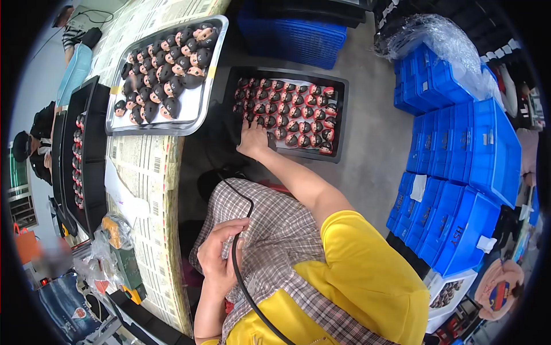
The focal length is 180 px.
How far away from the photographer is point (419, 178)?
2.519ft

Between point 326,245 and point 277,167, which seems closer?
point 326,245

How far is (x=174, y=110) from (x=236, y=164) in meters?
0.84

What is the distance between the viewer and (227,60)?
3.569ft

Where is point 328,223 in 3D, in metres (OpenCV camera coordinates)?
(0.080, 0.085, 0.280)

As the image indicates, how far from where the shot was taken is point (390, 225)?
0.98 meters

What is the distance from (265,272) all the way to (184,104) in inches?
13.78

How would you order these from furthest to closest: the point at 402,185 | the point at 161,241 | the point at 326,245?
the point at 402,185
the point at 161,241
the point at 326,245

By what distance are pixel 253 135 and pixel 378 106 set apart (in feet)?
3.04

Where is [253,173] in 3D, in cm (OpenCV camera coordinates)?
(-17.0, 0.7, 111.0)

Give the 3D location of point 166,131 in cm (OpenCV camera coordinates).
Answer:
(-21.0, -7.5, 27.4)

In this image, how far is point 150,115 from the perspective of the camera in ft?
0.90

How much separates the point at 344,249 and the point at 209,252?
18.7 centimetres

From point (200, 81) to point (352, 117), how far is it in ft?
3.15

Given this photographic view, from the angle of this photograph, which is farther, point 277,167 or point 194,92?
point 277,167

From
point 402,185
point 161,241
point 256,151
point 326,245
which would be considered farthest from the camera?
point 402,185

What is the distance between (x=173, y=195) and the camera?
0.32 meters

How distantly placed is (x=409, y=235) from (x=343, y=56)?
1.20 meters

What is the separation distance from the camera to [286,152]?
2.256ft

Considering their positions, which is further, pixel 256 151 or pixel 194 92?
pixel 256 151

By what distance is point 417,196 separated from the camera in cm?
77.1

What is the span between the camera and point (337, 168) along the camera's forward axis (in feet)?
3.26

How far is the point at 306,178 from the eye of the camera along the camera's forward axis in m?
0.39
